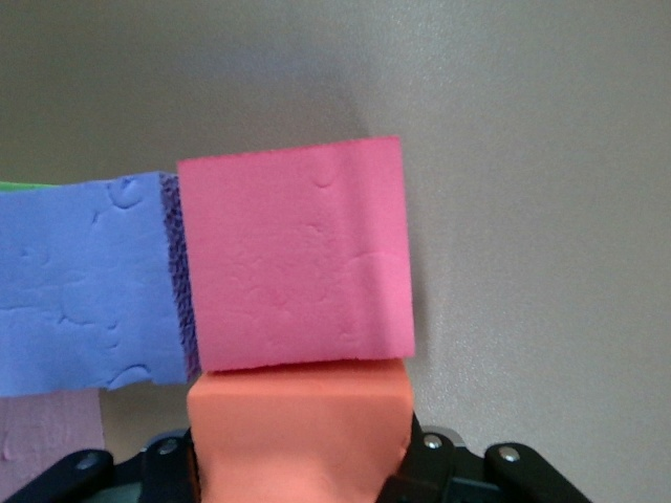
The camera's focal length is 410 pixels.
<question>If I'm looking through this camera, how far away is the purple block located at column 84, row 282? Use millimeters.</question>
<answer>119 mm</answer>
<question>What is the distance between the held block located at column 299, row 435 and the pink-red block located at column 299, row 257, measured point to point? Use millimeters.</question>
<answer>48 mm</answer>
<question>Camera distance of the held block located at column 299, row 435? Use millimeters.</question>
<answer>108 mm</answer>
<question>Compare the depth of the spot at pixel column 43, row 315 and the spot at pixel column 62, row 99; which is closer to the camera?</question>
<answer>the spot at pixel column 43, row 315</answer>
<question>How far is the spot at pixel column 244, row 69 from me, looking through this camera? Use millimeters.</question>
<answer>165 mm</answer>
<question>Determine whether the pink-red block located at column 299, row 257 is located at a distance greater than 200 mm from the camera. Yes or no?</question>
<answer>no</answer>
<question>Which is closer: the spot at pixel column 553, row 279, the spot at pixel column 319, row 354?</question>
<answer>the spot at pixel column 319, row 354</answer>
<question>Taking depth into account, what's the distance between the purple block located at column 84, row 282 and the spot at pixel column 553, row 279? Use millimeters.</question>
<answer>169 mm</answer>
